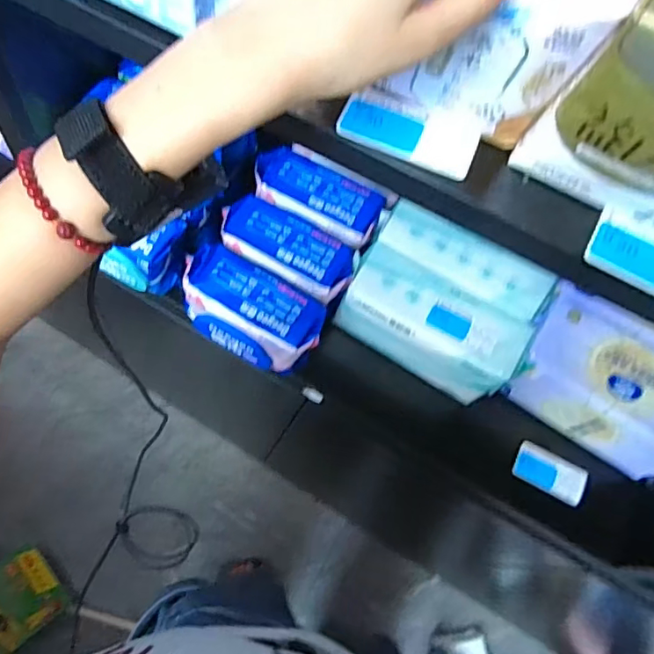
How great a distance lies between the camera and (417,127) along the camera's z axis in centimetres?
33.9

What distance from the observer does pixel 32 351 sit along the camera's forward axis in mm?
1321

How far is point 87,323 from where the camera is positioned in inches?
54.20

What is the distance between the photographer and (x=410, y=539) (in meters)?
1.329

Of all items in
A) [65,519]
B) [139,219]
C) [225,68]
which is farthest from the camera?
[65,519]

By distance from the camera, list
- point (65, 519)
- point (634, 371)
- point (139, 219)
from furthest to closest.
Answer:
1. point (65, 519)
2. point (634, 371)
3. point (139, 219)

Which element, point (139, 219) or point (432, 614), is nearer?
point (139, 219)

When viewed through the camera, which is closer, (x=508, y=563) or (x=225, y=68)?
(x=225, y=68)

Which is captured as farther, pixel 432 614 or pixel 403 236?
pixel 432 614

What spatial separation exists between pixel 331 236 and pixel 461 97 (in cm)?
36.5

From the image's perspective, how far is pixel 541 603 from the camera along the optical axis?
51.05 inches

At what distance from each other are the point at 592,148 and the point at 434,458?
1104mm

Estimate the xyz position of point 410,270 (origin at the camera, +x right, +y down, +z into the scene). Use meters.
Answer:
(0.089, -0.066, 0.668)

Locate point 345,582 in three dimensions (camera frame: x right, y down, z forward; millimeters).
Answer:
(26, 600, 1265)

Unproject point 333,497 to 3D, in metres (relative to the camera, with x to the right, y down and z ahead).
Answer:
(0.000, 0.425, 1.331)

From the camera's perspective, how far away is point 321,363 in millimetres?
1280

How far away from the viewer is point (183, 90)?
8.07 inches

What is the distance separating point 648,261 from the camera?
1.091 feet

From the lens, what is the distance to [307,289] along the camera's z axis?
64.5 cm

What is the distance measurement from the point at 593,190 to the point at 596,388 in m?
0.382

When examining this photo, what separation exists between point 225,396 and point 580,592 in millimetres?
902

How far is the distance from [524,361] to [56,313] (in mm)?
1190

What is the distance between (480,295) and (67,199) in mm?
560
